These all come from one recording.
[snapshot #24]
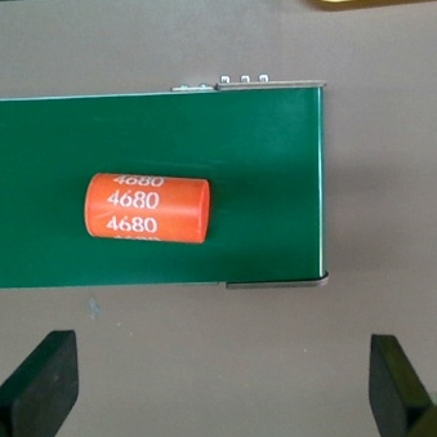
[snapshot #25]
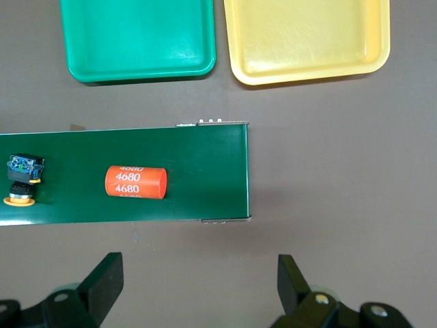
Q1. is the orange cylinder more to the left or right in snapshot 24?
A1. left

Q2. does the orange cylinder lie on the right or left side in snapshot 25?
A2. left

